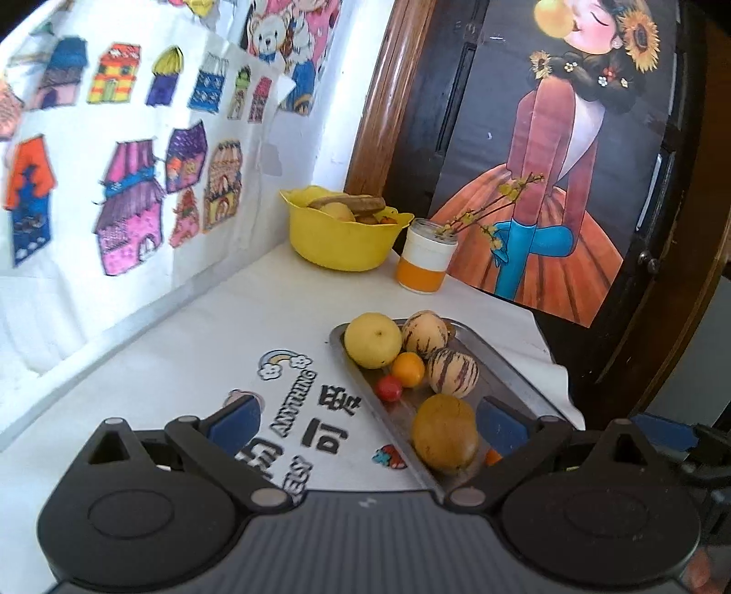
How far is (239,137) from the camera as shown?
340mm

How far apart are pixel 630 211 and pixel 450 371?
867 millimetres

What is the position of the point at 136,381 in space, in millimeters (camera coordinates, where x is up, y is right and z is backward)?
(-55, -199, -237)

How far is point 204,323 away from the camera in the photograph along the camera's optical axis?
0.335 meters

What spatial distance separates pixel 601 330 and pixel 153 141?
1.174 meters

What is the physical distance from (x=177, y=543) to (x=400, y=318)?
0.420 m

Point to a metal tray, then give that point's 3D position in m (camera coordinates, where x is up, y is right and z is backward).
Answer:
[503, 361], at (-0.056, 0.169, -0.398)

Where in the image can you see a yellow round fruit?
(373,341)

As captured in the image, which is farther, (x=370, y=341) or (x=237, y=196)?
(x=237, y=196)

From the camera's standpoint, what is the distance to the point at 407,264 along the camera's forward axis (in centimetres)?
54.0

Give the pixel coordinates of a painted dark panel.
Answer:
(548, 183)

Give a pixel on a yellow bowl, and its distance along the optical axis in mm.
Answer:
(341, 242), 483 mm

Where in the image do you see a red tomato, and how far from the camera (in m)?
(389, 389), 0.308 m

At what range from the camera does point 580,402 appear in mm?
1008

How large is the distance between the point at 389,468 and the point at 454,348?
0.218 metres

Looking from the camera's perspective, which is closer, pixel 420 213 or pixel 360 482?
pixel 360 482

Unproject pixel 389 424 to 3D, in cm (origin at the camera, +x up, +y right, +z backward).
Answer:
(-8.8, 1.7, -26.9)

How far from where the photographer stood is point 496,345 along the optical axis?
46.5cm

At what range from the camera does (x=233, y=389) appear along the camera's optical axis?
0.894 ft

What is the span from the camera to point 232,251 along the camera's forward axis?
1.407 ft

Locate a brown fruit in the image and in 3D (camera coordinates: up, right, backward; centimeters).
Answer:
[446,432], at (-8.6, 5.8, -23.7)

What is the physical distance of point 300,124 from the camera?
0.490 meters

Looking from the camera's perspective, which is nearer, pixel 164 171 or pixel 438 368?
pixel 164 171
